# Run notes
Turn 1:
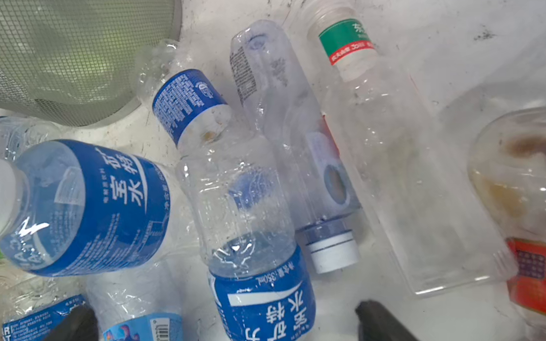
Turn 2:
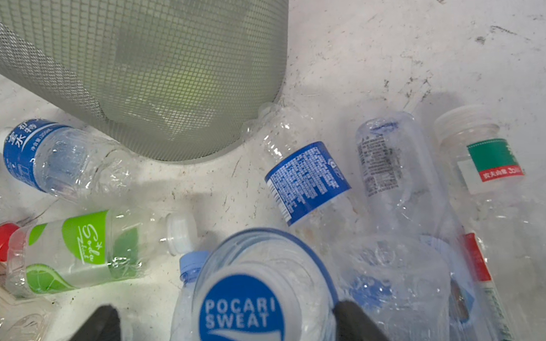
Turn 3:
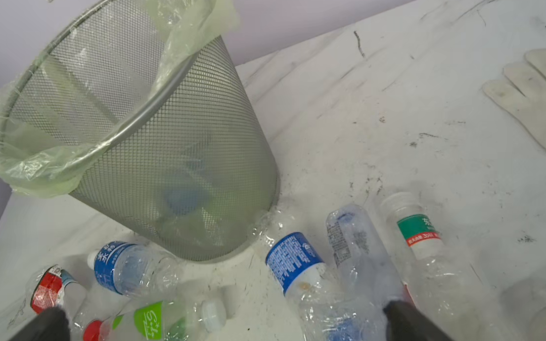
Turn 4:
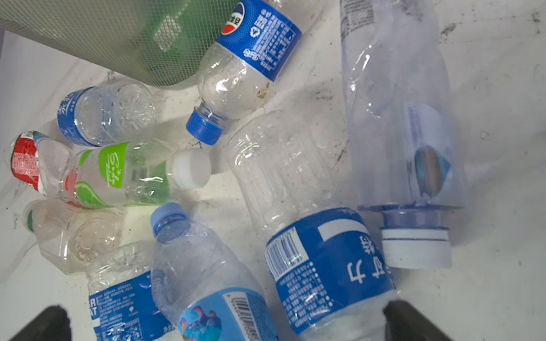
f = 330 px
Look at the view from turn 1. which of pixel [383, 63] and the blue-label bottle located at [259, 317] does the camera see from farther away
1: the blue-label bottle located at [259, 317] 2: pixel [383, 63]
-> 2
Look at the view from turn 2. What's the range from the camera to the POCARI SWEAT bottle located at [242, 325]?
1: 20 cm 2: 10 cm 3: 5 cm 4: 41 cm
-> 2
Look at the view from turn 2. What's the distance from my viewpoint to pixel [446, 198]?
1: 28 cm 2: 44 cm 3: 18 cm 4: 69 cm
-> 1
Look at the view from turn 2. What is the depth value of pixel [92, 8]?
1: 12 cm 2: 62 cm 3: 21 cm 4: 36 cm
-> 1
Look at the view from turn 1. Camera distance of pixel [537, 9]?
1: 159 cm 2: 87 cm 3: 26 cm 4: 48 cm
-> 3
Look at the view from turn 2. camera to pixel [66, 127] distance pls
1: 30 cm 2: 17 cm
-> 1
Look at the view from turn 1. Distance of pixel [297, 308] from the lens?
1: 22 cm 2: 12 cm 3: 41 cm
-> 1
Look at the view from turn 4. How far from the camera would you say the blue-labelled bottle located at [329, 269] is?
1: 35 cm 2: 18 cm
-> 2
